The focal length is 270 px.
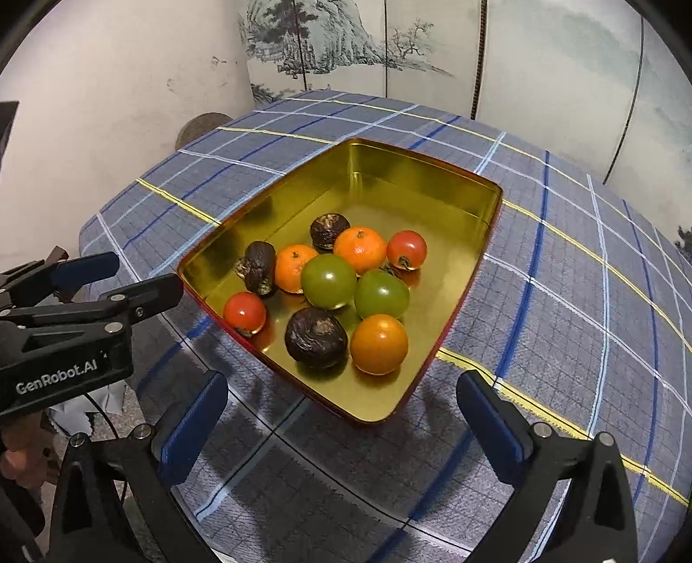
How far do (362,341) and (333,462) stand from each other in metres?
0.075

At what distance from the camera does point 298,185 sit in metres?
0.247

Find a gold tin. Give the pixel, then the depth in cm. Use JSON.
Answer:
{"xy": [432, 188], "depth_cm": 26.7}

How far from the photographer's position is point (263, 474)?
127 millimetres

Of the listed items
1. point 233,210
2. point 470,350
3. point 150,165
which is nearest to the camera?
point 470,350

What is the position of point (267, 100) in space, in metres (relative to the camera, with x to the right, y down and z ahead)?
(-0.498, -1.172, 1.421)

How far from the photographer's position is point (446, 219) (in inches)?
10.03

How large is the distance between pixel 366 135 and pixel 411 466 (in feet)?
1.428

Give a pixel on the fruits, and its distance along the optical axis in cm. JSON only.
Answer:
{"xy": [327, 281], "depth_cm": 16.6}

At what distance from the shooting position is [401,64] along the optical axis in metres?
0.824

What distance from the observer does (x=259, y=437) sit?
142 millimetres

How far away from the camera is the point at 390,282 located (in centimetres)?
17.2

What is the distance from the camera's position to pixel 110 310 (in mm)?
76

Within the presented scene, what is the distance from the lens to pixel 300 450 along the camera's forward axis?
0.138 m

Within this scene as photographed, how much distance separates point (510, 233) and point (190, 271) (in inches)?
11.78

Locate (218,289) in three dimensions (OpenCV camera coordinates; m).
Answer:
(-0.108, 0.006, 0.213)

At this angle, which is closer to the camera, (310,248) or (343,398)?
(343,398)

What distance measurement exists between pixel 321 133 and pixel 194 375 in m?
0.403

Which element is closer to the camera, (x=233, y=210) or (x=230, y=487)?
(x=230, y=487)
